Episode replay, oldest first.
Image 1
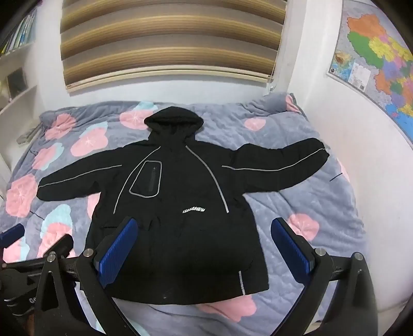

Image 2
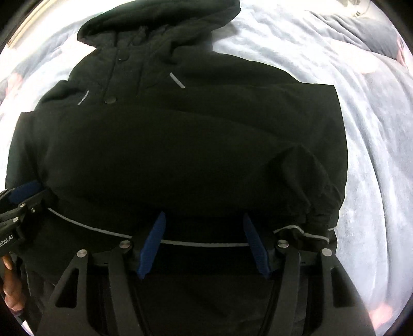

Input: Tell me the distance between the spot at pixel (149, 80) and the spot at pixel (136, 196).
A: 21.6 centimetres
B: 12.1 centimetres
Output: B
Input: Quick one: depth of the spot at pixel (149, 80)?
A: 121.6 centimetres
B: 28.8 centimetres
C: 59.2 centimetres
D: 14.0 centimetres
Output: D
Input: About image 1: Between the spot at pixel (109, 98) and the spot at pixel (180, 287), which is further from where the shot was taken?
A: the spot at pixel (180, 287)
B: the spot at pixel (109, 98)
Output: B
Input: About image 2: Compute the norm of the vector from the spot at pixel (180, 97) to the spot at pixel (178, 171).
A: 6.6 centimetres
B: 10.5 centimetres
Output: A
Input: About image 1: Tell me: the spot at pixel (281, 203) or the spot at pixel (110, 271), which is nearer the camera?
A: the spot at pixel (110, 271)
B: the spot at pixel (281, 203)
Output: A
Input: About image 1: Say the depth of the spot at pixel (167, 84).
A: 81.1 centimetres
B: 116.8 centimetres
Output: A
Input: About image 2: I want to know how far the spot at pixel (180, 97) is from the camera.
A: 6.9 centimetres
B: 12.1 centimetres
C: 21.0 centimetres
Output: B
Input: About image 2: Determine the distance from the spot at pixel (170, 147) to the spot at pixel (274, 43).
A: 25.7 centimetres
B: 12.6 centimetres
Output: A
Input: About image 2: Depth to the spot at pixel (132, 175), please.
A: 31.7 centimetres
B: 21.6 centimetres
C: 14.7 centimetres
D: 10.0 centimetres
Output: D
